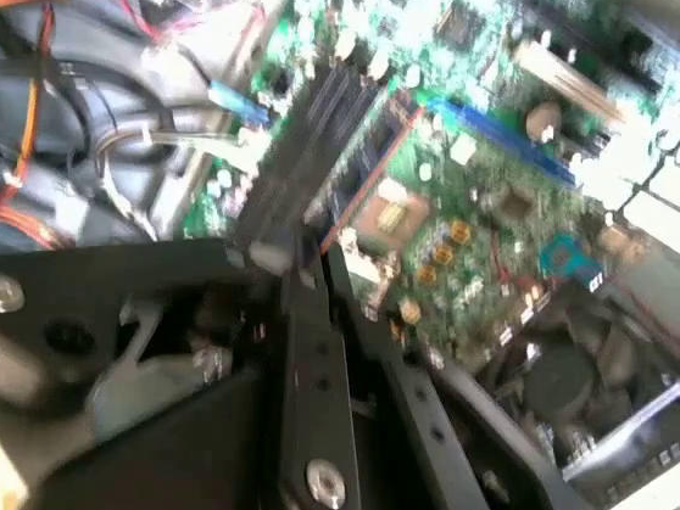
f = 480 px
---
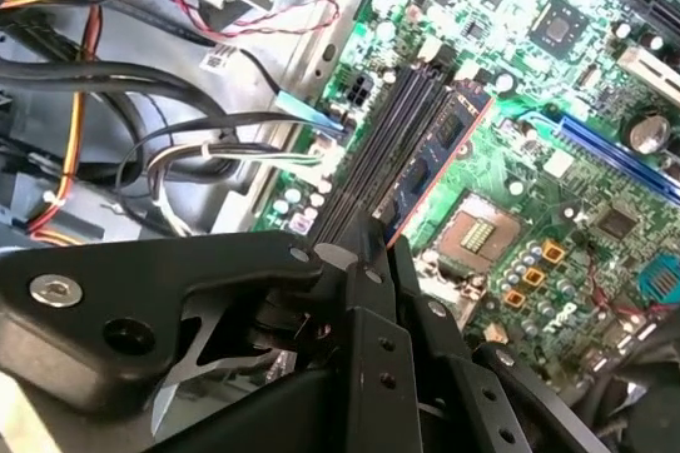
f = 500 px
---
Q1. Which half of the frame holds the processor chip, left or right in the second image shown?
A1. Right.

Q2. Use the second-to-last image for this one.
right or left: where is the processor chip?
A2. Right.

